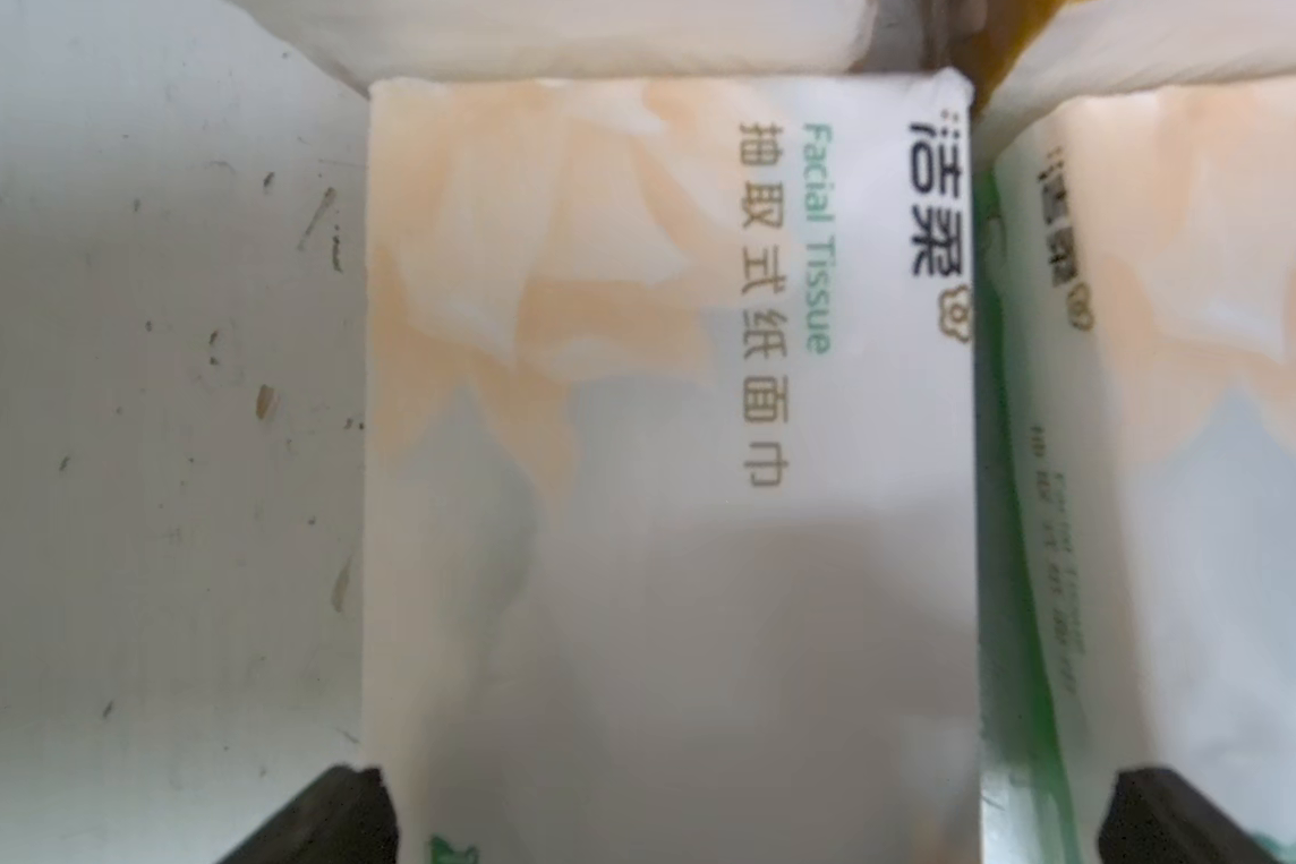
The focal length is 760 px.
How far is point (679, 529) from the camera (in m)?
0.10
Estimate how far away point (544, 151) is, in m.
0.10
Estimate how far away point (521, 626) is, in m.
0.10
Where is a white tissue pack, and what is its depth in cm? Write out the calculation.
Pixel: (675, 707)
Edges: (365, 566), (974, 566)
Apparent size = 974 − 365 = 609 px
Actual size ≈ 8.3 cm
Depth = focal length × actual size / apparent size = 760 × 8.3 / 609 = 10.4 cm
